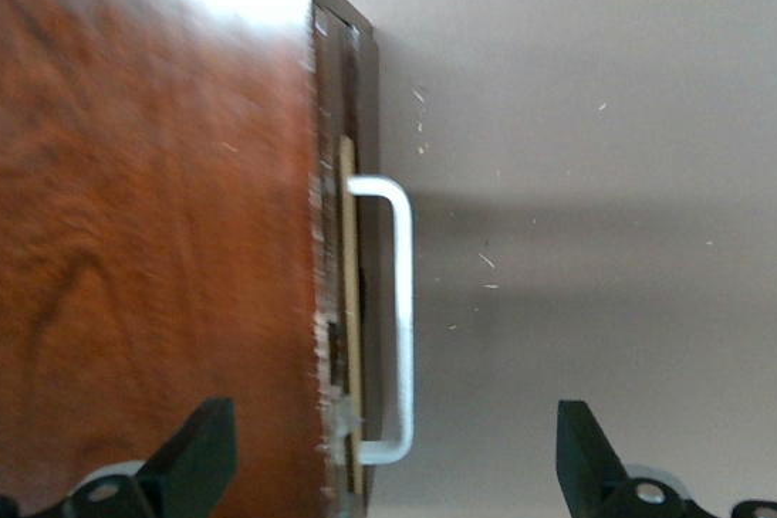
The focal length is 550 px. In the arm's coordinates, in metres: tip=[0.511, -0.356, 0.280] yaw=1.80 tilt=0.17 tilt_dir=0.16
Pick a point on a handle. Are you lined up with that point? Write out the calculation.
Handle: pixel (382, 452)
Where the gripper would land: (409, 270)
Gap right in the picture ~ -0.017 m
Gap up in the picture ~ -0.102 m
Picture right, in the arm's axes = (cos(yaw), sin(yaw)) = (cos(1.80), sin(1.80)) = (-0.227, 0.974)
Picture up, in the arm's axes = (-sin(yaw), cos(yaw)) = (-0.974, -0.227)
Move = gap right * picture right + gap up * picture up = -0.017 * (-0.227, 0.974) + (-0.102) * (-0.974, -0.227) = (0.103, 0.007) m
Target = tip + move = (0.511, -0.356) + (0.103, 0.007) = (0.614, -0.349) m
Length of the move = sqrt(0.103**2 + 0.007**2) = 0.103 m
Lined up (within 0.02 m)? 0.103 >= 0.02, so no
